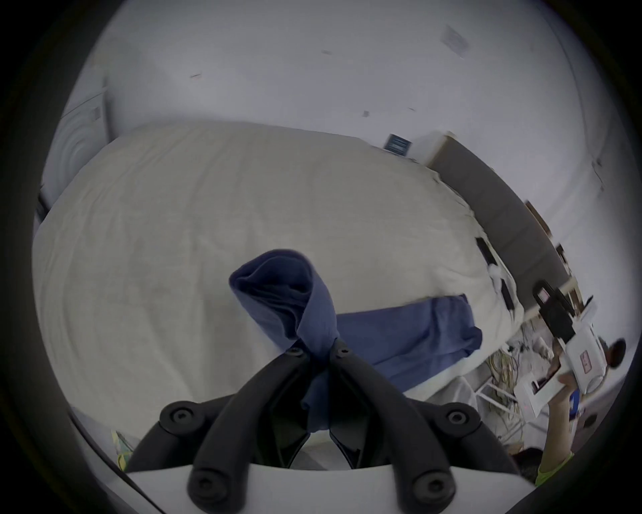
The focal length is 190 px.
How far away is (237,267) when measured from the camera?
1.053 ft

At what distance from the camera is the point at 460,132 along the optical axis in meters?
0.97

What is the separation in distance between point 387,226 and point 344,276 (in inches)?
9.82

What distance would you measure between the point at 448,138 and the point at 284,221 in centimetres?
125.3

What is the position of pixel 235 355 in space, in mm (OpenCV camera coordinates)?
(-128, 146, 239)

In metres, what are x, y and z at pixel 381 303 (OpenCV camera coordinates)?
(0.125, 0.096, 0.375)

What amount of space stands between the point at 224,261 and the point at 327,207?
0.29 meters

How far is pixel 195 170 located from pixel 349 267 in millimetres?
514

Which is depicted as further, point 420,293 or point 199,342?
point 420,293

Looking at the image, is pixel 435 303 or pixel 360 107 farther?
pixel 360 107

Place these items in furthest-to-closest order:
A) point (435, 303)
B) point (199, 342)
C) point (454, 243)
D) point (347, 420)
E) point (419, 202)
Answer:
1. point (419, 202)
2. point (454, 243)
3. point (435, 303)
4. point (199, 342)
5. point (347, 420)

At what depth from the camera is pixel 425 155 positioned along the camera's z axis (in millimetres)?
1130

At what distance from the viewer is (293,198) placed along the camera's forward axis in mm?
474

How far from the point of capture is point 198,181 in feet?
1.36

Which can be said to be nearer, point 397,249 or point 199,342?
point 199,342

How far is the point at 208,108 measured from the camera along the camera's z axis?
2.249 ft

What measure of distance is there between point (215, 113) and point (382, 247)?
107.9 centimetres

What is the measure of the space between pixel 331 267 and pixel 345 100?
3.256ft

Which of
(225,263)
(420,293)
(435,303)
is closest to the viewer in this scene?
(225,263)

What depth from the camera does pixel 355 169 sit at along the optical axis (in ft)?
2.33

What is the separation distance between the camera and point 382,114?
0.89 m

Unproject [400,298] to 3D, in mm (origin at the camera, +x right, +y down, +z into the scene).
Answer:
(178, 92, 397)

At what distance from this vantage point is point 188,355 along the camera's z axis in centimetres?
21.2
